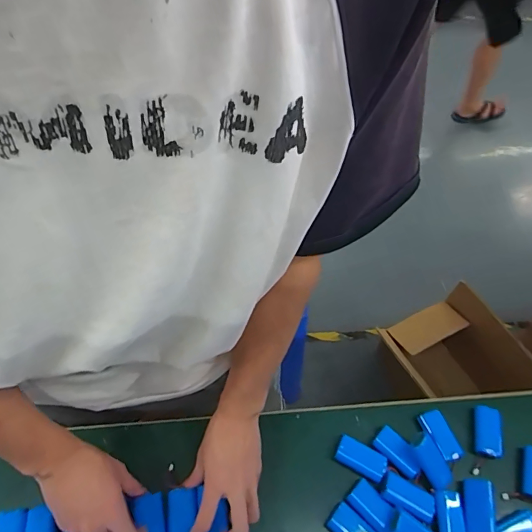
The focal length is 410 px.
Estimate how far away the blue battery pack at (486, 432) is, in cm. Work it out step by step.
Edge pixels: (488, 406), (489, 457)
Actual size ≈ 7.5 cm
Size in the image = √((489 − 488)² + (457 − 406)²) = 51 px
Distance = focal length × actual size ÷ size in the image = 410 × 7.5 ÷ 51 = 60.3 cm
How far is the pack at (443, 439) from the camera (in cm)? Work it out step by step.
Edge pixels: (426, 411), (455, 460)
Actual size ≈ 8.1 cm
Size in the image = √((455 − 426)² + (460 − 411)²) = 57 px
Distance = focal length × actual size ÷ size in the image = 410 × 8.1 ÷ 57 = 58.3 cm
